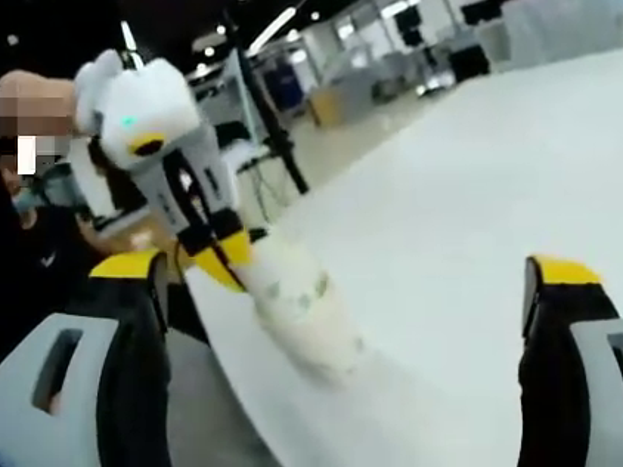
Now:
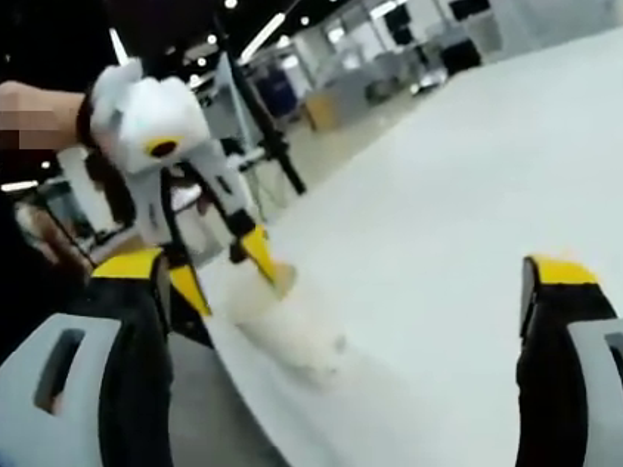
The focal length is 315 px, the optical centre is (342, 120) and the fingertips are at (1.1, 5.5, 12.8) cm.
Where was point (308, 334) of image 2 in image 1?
[323, 332]
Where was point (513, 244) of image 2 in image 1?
[517, 250]
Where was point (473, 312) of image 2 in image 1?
[475, 319]
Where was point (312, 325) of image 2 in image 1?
[329, 323]
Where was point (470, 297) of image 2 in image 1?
[472, 305]
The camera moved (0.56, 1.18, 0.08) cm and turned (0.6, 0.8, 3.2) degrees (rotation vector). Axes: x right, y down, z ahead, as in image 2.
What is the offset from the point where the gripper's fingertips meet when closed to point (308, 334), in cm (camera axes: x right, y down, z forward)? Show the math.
Same point in image 1: (323, 332)
Lens distortion: too large to triangulate
Estimated depth ≈ 20.0 cm
Right of the camera ≈ -2.6 cm
Down from the camera ≈ 16.5 cm
Offset = (right, down, depth) − fingertips = (-2.6, 16.5, 20.0) − (1.1, 5.5, 12.8) = (-3.7, 11.0, 7.2) cm
Between the fingers? no
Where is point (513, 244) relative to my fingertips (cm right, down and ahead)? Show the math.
Same point in image 1: (517, 250)
Lens distortion: too large to triangulate
Estimated depth ≈ 27.6 cm
Right of the camera ≈ 17.9 cm
Down from the camera ≈ 13.0 cm
Offset = (right, down, depth) − fingertips = (17.9, 13.0, 27.6) − (1.1, 5.5, 12.8) = (16.8, 7.5, 14.8) cm
Between the fingers? no
